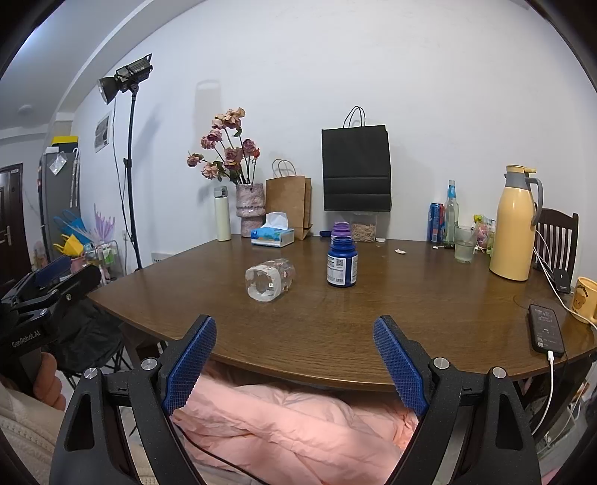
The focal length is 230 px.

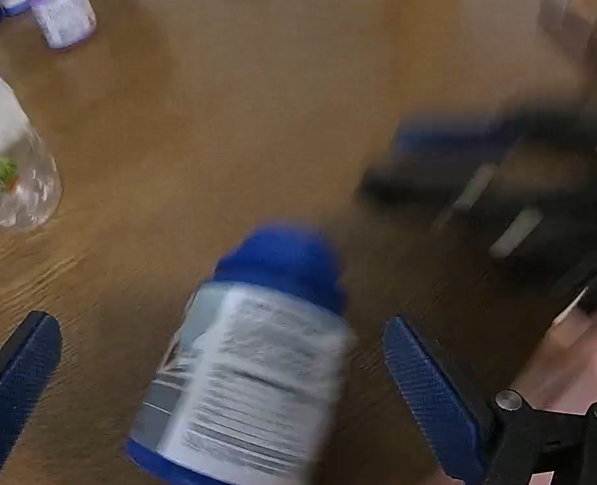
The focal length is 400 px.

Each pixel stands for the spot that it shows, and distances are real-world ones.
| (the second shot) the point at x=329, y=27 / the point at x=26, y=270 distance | 34.1 cm. |
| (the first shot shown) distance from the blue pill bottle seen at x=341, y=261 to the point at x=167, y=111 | 144.2 cm. |
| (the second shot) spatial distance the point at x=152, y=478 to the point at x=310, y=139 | 22.5 cm. |
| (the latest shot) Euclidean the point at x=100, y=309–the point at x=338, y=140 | 18.5 cm. |
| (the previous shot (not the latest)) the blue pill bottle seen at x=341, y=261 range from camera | 45.0 cm. |
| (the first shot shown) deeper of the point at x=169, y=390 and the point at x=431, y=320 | The point at x=431, y=320. |
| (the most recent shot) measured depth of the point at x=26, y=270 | 21.0 cm. |
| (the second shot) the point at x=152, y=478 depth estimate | 15.4 cm. |
